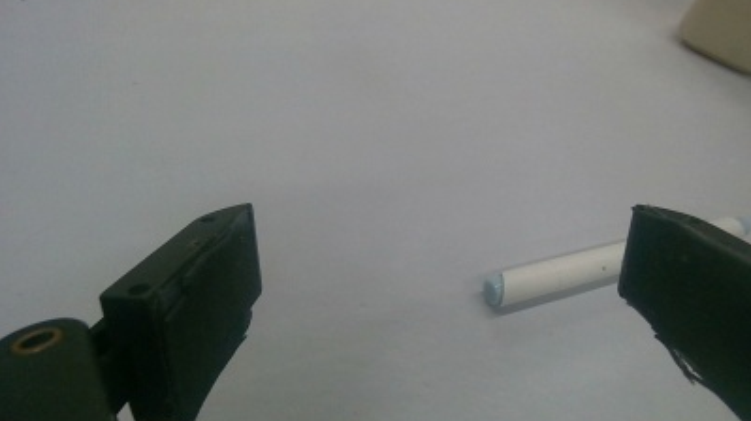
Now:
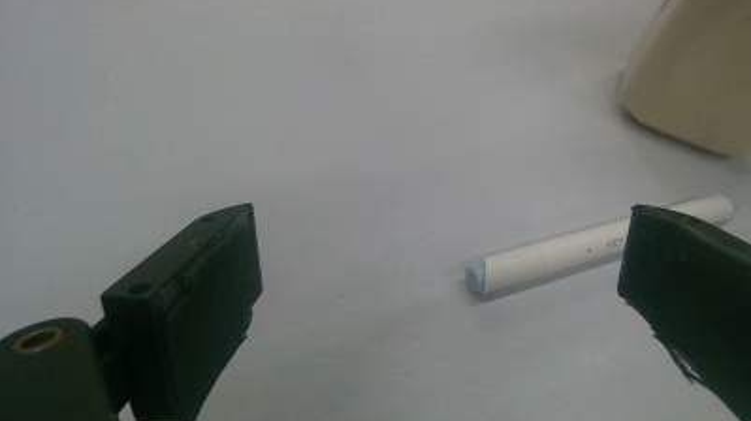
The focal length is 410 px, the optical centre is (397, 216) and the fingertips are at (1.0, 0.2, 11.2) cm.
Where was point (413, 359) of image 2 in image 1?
[430, 369]
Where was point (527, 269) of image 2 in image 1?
[545, 284]
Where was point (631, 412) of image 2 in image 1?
out of view
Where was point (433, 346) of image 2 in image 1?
[451, 357]
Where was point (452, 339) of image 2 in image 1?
[469, 350]
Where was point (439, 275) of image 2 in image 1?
[455, 287]
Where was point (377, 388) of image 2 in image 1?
[394, 395]
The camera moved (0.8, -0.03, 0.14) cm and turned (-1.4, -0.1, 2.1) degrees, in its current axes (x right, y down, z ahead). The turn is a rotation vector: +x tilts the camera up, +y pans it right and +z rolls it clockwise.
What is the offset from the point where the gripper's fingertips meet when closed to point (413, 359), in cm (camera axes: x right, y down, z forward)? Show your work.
In image 1: (430, 369)
Lens distortion: small
Corrected for the turn = (430, 369) rotated by (1.4, 0.1, -2.1) degrees = (436, 356)
Disparity in x = 436 - 413 = 23 px
Pixels from centre = 436 - 397 = 39 px
Depth = (focal length * move right - pixels from centre * move ahead) / disparity = (410 * 0.8 - 39 * 0.14) / 23 = (328 - 5.46) / 23 = 322.54 / 23 = 14.0 cm
Right of the camera = (x - centre x) * depth / focal length = (413 - 397) * 14.0 / 410 = 0.5 cm
Down from the camera = (y - centre y) * depth / focal length = (359 - 216) * 14.0 / 410 = 4.9 cm
From the fingertips = (right, down, depth) - fingertips = (0.5, 4.9, 14.0) - (1.0, 0.2, 11.2) = (-0.5, 4.7, 2.8) cm
Between the fingers? no
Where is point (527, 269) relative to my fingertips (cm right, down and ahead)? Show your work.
In image 1: (545, 284)
Lens distortion: small
Corrected for the turn = (545, 284) rotated by (1.4, 0.1, -2.1) degrees = (547, 268)
Disparity in x = 547 - 527 = 20 px
Pixels from centre = 547 - 397 = 150 px
Depth = (focal length * move right - pixels from centre * move ahead) / disparity = (410 * 0.8 - 150 * 0.14) / 20 = (328 - 21) / 20 = 307 / 20 = 15.3 cm
Right of the camera = (x - centre x) * depth / focal length = (527 - 397) * 15.3 / 410 = 4.9 cm
Down from the camera = (y - centre y) * depth / focal length = (269 - 216) * 15.3 / 410 = 2.0 cm
From the fingertips = (right, down, depth) - fingertips = (4.9, 2.0, 15.3) - (1.0, 0.2, 11.2) = (3.9, 1.8, 4.1) cm
Between the fingers? no
